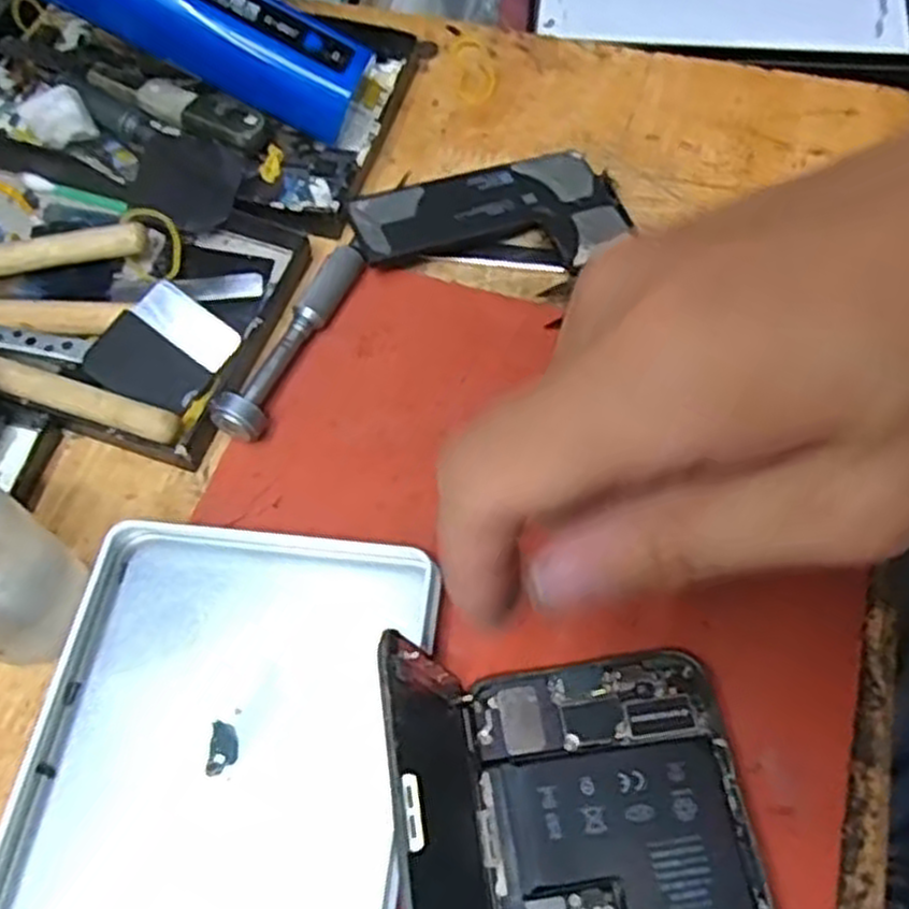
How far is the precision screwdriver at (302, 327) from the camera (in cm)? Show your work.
Edge pixels: (363, 258), (226, 434)
Actual size across the line of sight ≈ 7.6 cm
Apparent size = √((363 − 226)² + (434 − 258)²) = 223 px
Focal length ≈ 850 px
Depth = focal length × actual size ÷ apparent size = 850 × 7.6 ÷ 223 = 29.0 cm
